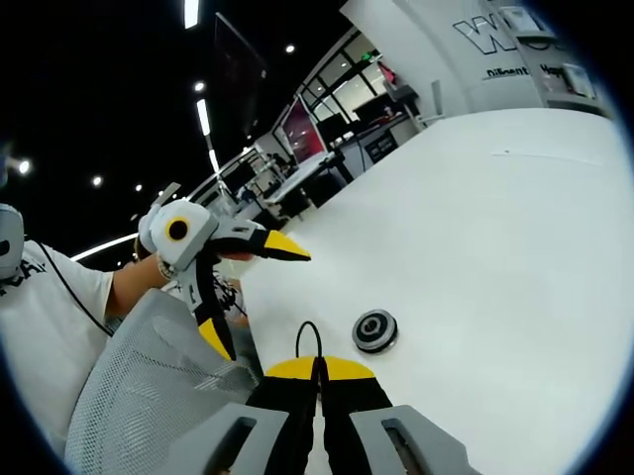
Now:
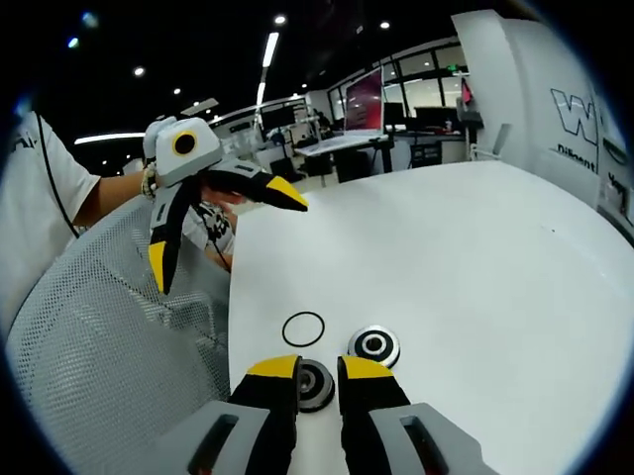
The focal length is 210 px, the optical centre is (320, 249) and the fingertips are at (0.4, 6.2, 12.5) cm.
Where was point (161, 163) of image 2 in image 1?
[167, 254]
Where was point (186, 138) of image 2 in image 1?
[176, 224]
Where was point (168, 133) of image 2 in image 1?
[159, 225]
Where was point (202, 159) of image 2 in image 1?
[201, 234]
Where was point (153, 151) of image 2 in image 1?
[152, 246]
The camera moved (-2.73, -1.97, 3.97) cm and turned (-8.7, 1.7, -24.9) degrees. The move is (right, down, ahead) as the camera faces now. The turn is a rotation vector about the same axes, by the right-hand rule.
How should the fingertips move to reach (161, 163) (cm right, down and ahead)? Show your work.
In image 1: (167, 254)
Lens distortion: too large to triangulate
Estimated depth: about 15.9 cm
Right of the camera: about -16.4 cm
Down from the camera: about -8.9 cm
Offset = (right, down, depth) - fingertips = (-16.4, -8.9, 15.9) - (0.4, 6.2, 12.5) = (-16.8, -15.1, 3.4) cm
If I closed now, would that point be between the fingertips? no
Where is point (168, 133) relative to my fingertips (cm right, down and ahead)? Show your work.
In image 1: (159, 225)
Lens distortion: too large to triangulate
Estimated depth: about 14.8 cm
Right of the camera: about -15.4 cm
Down from the camera: about -11.9 cm
Offset = (right, down, depth) - fingertips = (-15.4, -11.9, 14.8) - (0.4, 6.2, 12.5) = (-15.8, -18.1, 2.3) cm
If I closed now, would that point be between the fingertips? no
